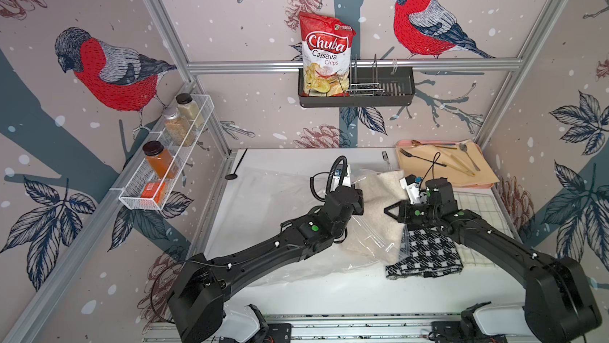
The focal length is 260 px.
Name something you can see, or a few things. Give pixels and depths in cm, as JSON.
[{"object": "silver fork", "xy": [385, 156], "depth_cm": 121.2}, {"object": "pale green spice jar", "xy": [187, 107], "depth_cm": 81.9}, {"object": "small orange box", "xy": [153, 190], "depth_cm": 68.4}, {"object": "red Chuba chips bag", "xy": [326, 40], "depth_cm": 79.5}, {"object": "black spoon at edge", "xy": [233, 176], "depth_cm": 113.4}, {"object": "silver spoon", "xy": [463, 147], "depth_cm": 121.8}]
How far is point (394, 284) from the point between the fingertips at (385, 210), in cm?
24.0
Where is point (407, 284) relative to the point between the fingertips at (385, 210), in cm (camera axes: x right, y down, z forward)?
7.0, 23.7, -0.7
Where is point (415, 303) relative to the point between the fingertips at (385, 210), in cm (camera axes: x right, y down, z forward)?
9.1, 29.0, -2.0
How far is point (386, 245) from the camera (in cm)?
75.4
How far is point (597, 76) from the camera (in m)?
0.689
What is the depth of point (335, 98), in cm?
92.3
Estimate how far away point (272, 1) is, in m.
0.824
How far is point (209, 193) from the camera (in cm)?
115.1
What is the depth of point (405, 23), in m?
0.887
